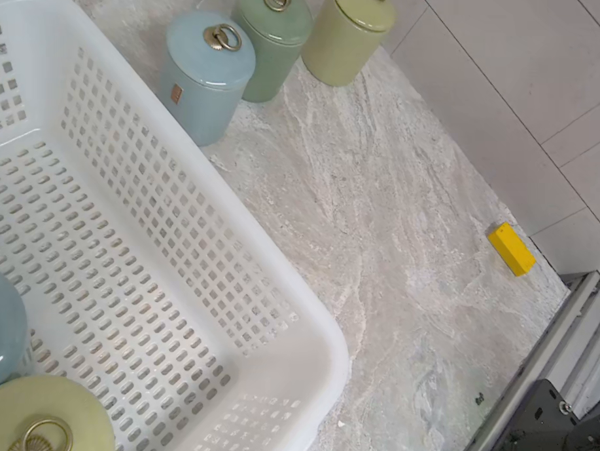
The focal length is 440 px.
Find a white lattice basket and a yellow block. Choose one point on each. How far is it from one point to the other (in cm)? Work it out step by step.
White lattice basket: pixel (123, 85), depth ≈ 32.4 cm
Yellow block: pixel (511, 249), depth ≈ 53.7 cm
Gap across the image ≈ 42.3 cm
Depth gap = 53.7 − 32.4 = 21.3 cm
Straight-line distance = √(gap across the image² + depth gap²) = √(42.3² + 21.3²) = 47.4 cm
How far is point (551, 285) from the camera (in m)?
0.561
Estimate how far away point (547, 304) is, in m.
0.547
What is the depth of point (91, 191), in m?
0.376
